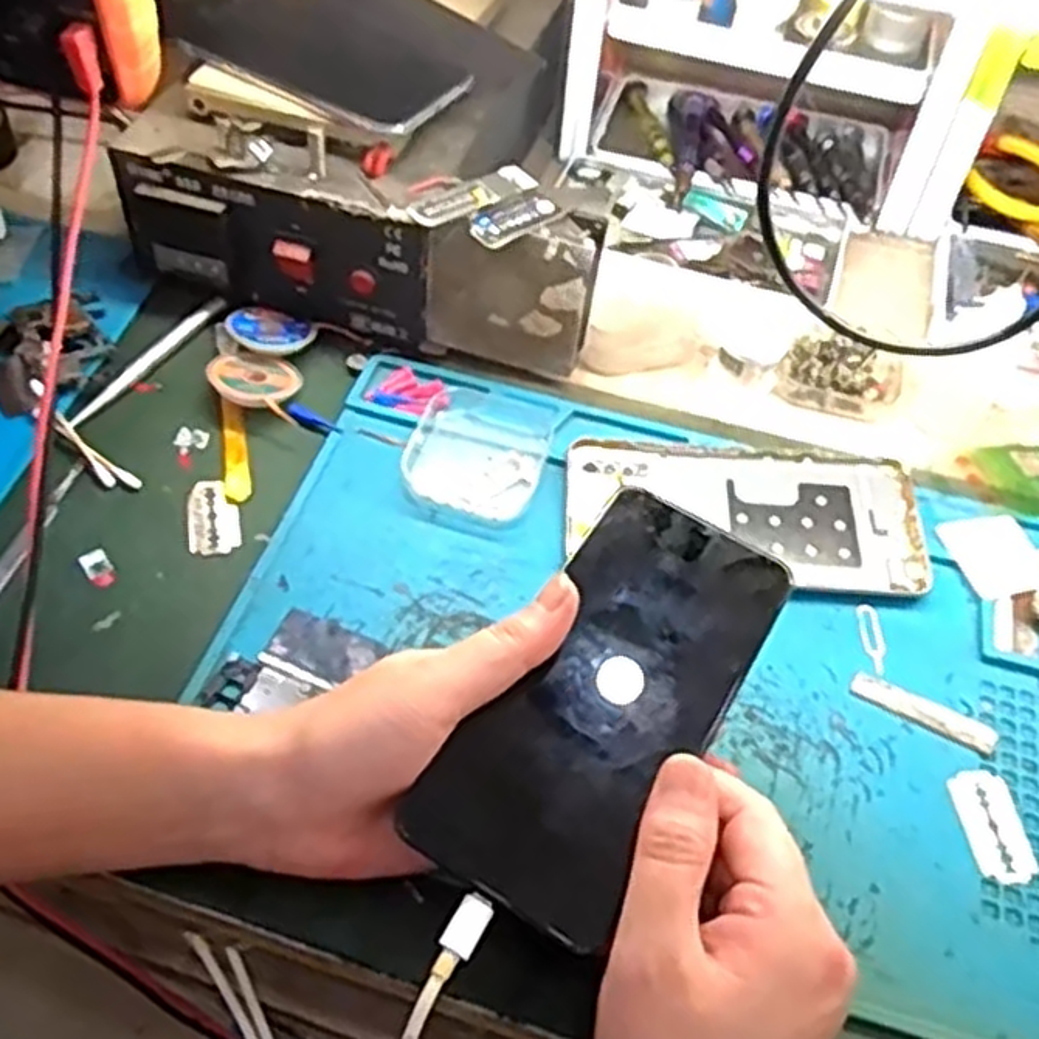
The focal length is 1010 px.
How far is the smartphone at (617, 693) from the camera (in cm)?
34.6
